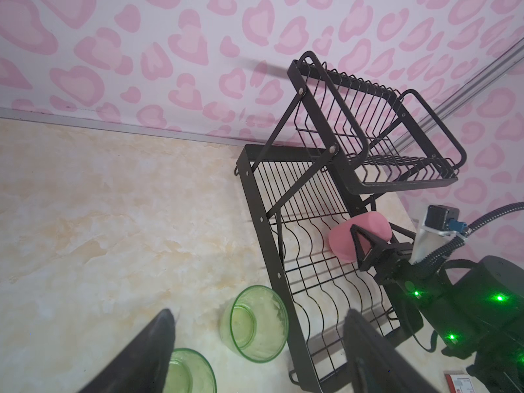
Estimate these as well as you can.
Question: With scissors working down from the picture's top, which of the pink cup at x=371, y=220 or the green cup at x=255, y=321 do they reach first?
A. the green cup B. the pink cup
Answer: B

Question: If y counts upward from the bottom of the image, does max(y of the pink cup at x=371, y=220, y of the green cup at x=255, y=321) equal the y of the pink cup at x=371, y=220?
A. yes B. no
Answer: A

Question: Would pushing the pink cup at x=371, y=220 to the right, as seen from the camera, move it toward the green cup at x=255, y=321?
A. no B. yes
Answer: A

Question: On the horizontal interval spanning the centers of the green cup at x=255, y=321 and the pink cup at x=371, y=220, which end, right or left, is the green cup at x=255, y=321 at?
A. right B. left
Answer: B

